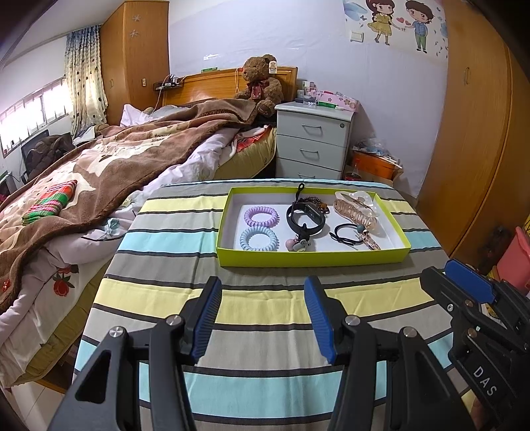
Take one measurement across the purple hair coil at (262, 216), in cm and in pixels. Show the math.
True span ≈ 5.6 cm
Edges: (244, 215), (278, 217)
Span in the image = √((278 − 244)² + (217 − 215)²) = 34 px
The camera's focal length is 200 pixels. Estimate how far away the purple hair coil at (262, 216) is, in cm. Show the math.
Depth = focal length × true span ÷ span in the image = 200 × 5.6 ÷ 34 = 32.9 cm
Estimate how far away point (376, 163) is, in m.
1.08
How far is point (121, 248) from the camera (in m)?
0.28
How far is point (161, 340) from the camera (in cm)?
6.2
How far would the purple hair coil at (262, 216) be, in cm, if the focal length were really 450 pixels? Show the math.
Depth = focal length × true span ÷ span in the image = 450 × 5.6 ÷ 34 = 74.1 cm
